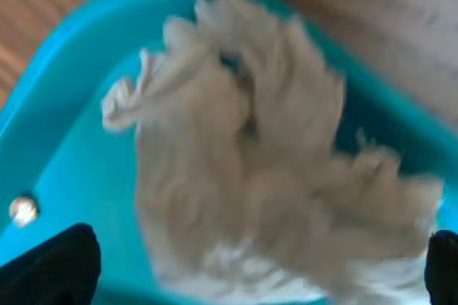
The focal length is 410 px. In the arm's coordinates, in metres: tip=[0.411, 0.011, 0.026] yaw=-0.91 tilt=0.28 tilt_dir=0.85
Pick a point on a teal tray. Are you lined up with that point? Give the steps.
Teal tray: pixel (50, 205)
Where the gripper would land: (261, 235)
Offset right in the picture ≈ -0.069 m
Offset up in the picture ≈ -0.006 m (measured parallel to the ground, though from here the point appears above the landing spot)
Picture right, in the arm's axes = (cos(yaw), sin(yaw)) = (cos(-0.91), sin(-0.91)) = (0.614, -0.790)
Picture up, in the arm's axes = (-sin(yaw), cos(yaw)) = (0.790, 0.614)
Move = offset right × picture right + offset up × picture up = -0.069 × (0.614, -0.790) + (-0.006) × (0.790, 0.614) = (-0.047, 0.051) m
Target = tip + move = (0.411, 0.011) + (-0.047, 0.051) = (0.364, 0.062) m
Length of the move = √((-0.047)² + 0.051²) = 0.069 m
Lined up (within 0.02 m)? 0.069 ≥ 0.02, so no
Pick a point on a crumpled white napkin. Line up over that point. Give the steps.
Crumpled white napkin: pixel (263, 165)
Where the gripper would land: (261, 235)
Offset right in the picture ≈ 0.000 m
Offset up in the picture ≈ 0.016 m
Picture right, in the arm's axes = (cos(yaw), sin(yaw)) = (cos(-0.91), sin(-0.91)) = (0.614, -0.790)
Picture up, in the arm's axes = (-sin(yaw), cos(yaw)) = (0.790, 0.614)
Move = offset right × picture right + offset up × picture up = 0.000 × (0.614, -0.790) + 0.016 × (0.790, 0.614) = (0.013, 0.010) m
Target = tip + move = (0.411, 0.011) + (0.013, 0.010) = (0.424, 0.021) m
Length of the move = √(0.013² + 0.010²) = 0.016 m
Already lined up (within 0.02 m)? 0.016 < 0.02, so yes
